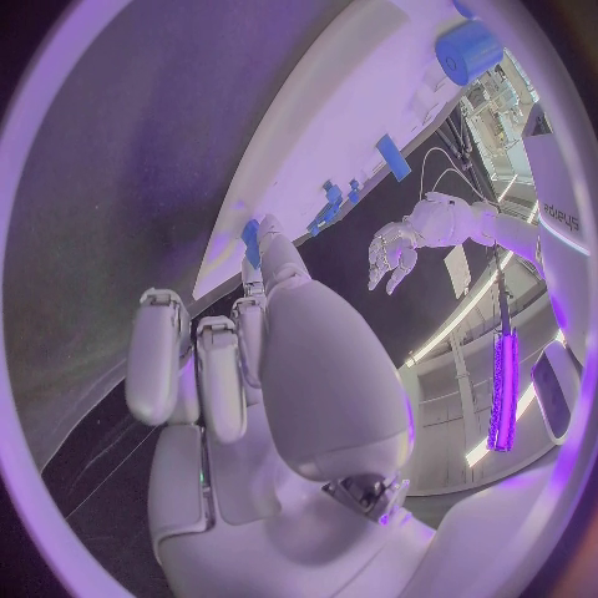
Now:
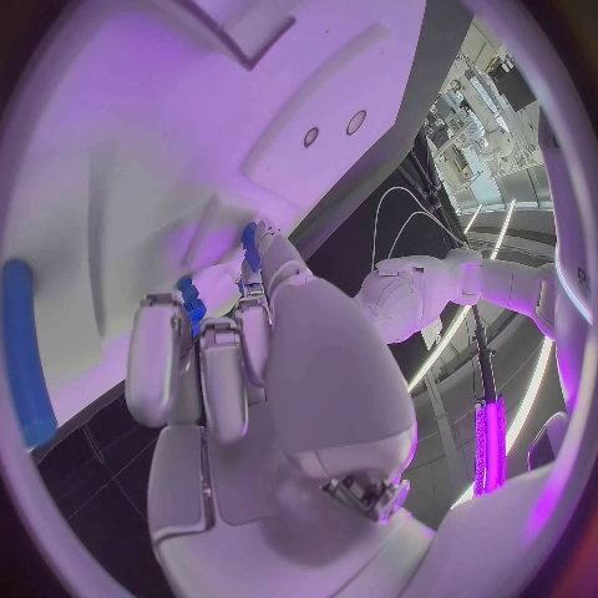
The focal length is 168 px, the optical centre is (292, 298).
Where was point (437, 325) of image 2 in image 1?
[466, 276]
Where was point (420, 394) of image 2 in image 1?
[445, 353]
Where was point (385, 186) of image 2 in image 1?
[425, 146]
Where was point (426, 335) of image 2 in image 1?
[456, 285]
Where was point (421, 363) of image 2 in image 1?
[450, 311]
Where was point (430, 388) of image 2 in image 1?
[455, 347]
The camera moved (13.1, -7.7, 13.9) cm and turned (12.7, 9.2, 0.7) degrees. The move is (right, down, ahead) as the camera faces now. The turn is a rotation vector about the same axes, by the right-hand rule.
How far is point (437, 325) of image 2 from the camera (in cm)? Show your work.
In image 1: (466, 276)
Lens distortion: too large to triangulate
Depth by eye ≈ 95.2 cm
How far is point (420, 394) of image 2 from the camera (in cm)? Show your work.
In image 1: (445, 353)
Lens distortion: too large to triangulate
Depth by eye ≈ 233.2 cm
